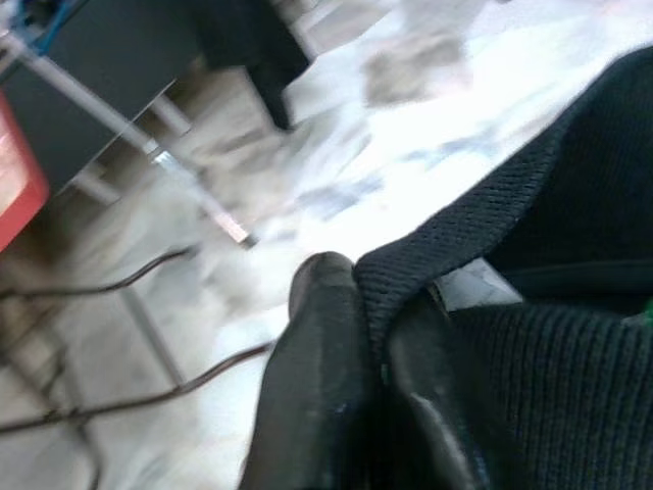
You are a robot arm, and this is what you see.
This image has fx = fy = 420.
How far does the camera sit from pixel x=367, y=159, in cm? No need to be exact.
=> It's roughly 112 cm from the lens.
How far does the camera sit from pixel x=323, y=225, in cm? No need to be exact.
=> It's roughly 108 cm from the lens.
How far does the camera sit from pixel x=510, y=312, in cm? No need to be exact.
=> It's roughly 8 cm from the lens.
